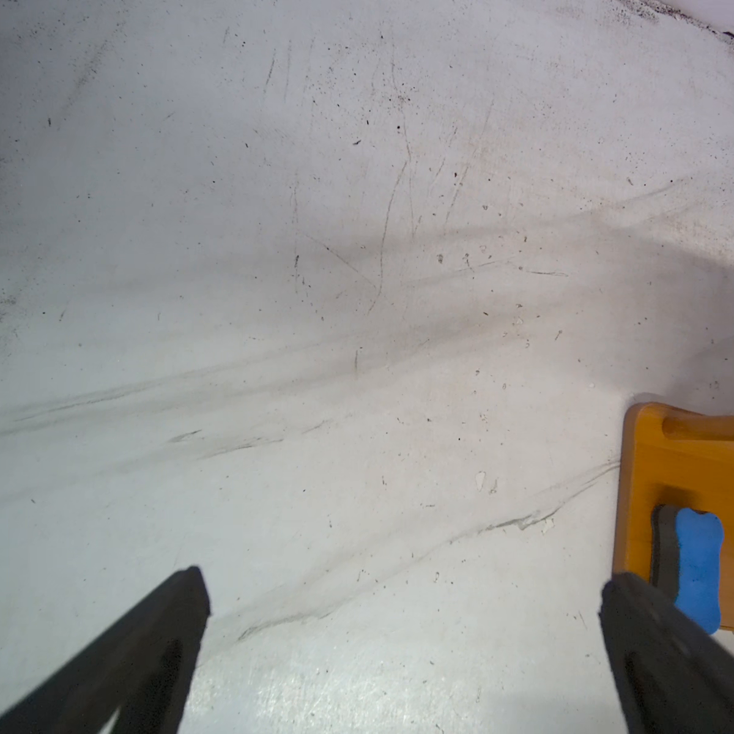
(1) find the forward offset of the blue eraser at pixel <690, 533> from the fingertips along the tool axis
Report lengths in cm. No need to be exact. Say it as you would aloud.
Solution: thirteen centimetres
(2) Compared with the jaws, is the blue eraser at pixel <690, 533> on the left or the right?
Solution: right
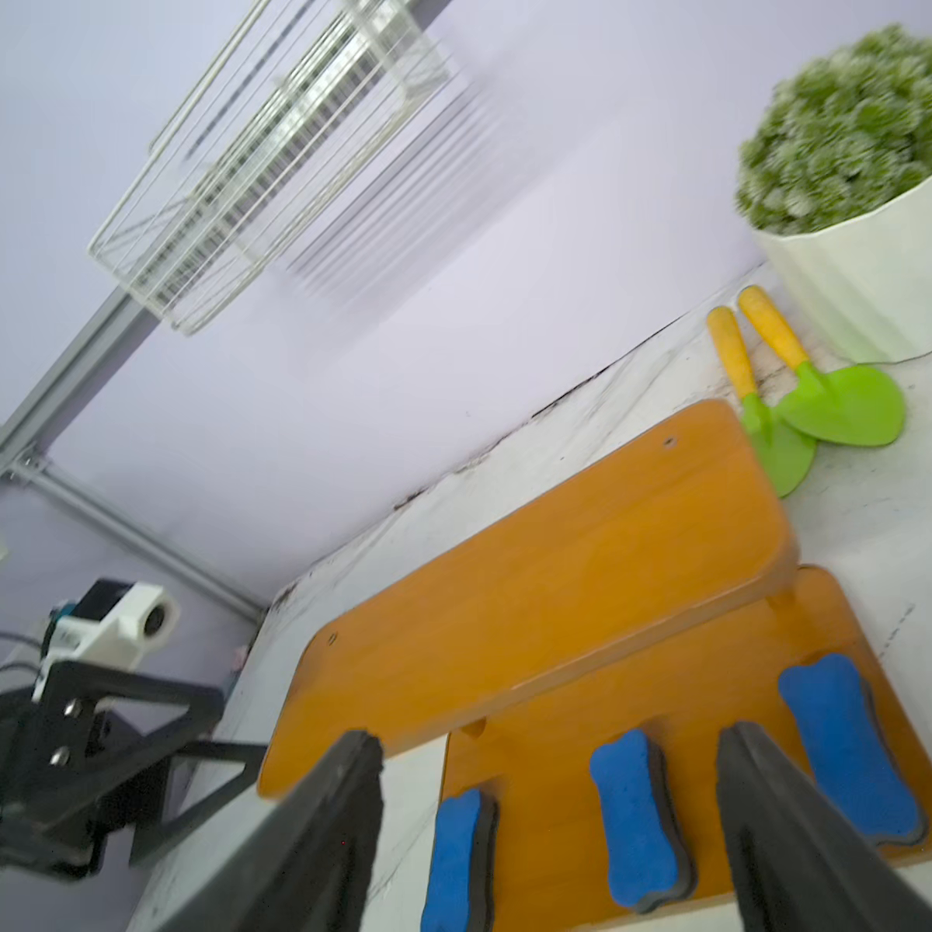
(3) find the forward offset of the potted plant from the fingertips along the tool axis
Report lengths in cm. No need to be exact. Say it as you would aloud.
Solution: twenty-seven centimetres
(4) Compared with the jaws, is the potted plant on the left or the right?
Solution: right
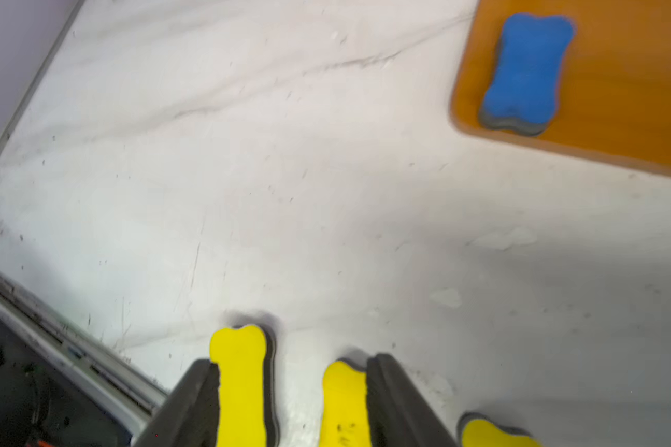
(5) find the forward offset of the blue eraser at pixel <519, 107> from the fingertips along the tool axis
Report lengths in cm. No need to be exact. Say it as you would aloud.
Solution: fourteen centimetres
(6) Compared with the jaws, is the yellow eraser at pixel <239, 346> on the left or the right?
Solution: left
